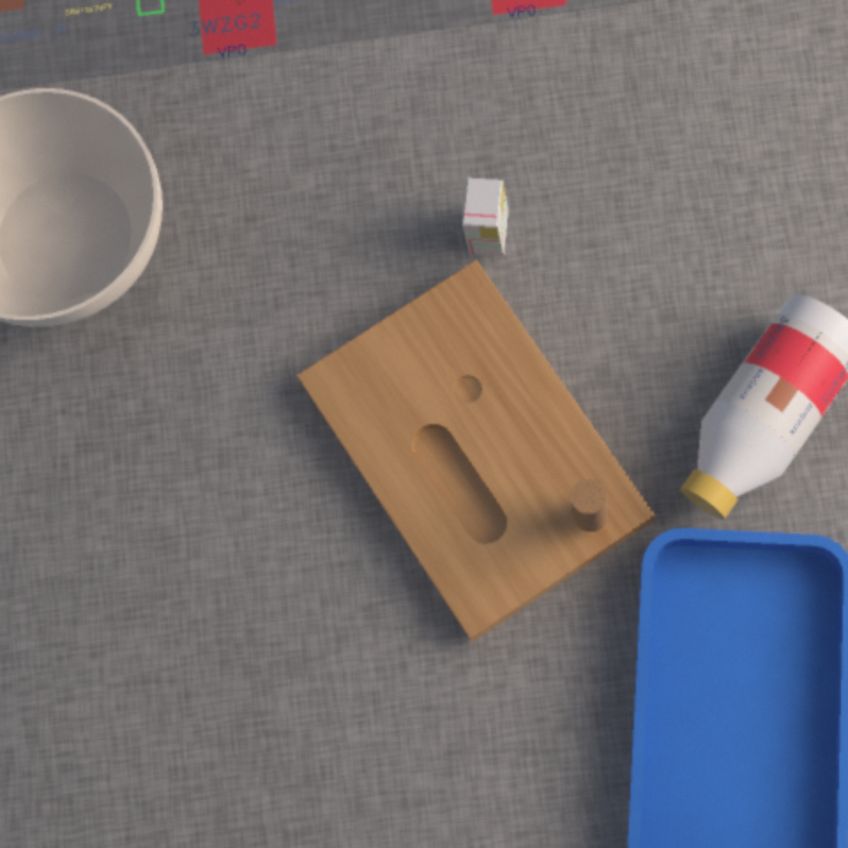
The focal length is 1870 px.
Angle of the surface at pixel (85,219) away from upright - 90°
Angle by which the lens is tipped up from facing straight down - 16°
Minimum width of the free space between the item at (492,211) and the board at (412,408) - 0.3 inches
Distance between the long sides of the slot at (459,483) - 1.0 inches
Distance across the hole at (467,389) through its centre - 0.7 inches
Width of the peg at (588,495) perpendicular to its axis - 0.8 inches
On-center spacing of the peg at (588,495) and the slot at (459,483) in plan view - 3.1 inches
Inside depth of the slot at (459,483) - 0.3 inches
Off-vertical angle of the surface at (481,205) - 90°
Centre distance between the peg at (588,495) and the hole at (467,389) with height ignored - 4.1 inches
